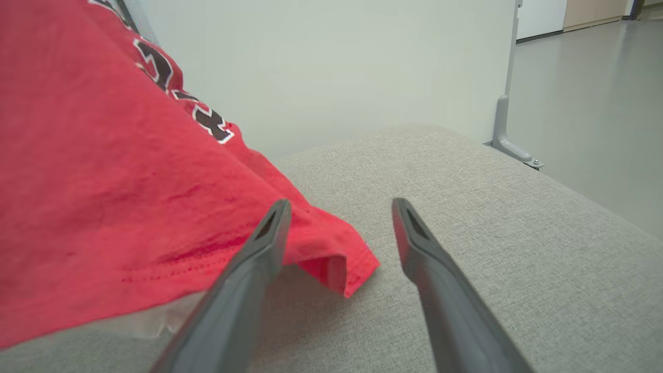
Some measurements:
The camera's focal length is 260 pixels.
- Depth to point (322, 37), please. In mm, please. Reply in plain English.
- Looking through the camera, point (322, 37) is about 641 millimetres away.
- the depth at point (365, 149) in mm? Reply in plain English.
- The camera is separated from point (365, 149) by 423 millimetres.
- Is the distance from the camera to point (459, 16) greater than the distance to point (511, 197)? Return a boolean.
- True
